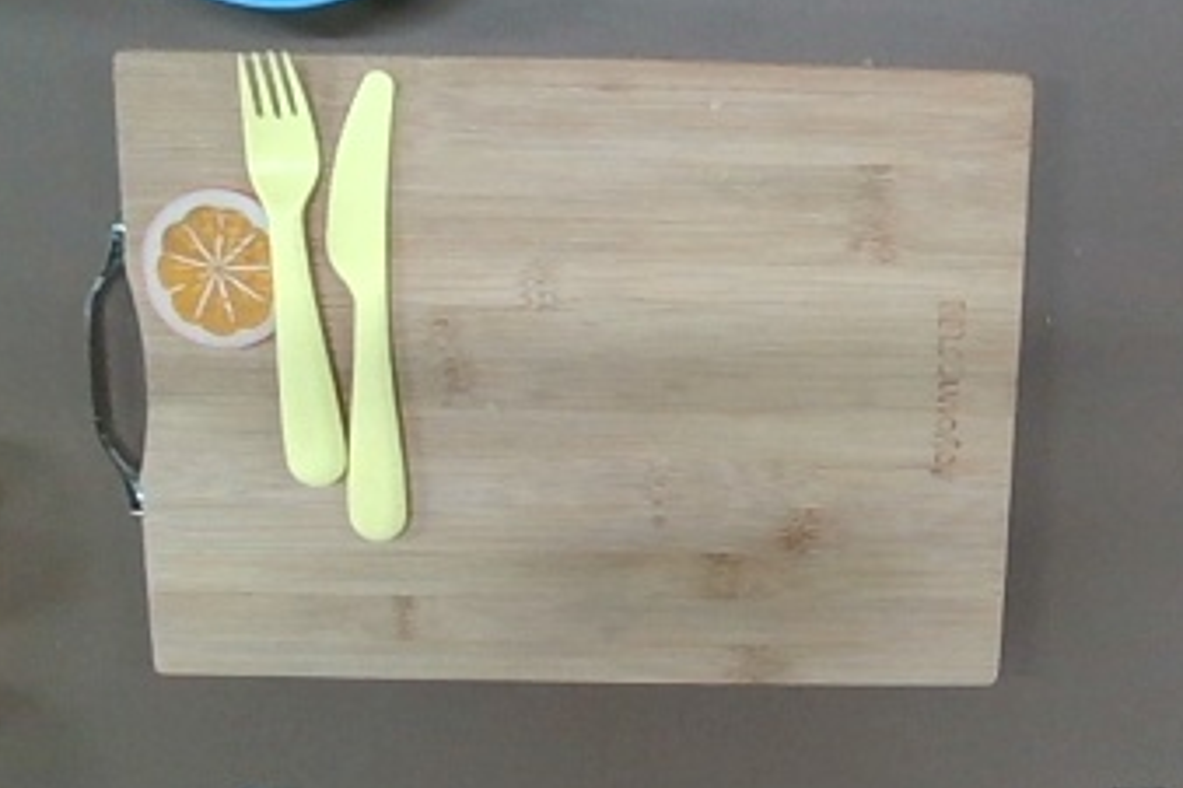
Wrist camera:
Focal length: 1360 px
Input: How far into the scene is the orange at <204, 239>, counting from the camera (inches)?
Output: 19.1 inches
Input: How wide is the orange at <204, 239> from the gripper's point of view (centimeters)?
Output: 4.6 centimeters
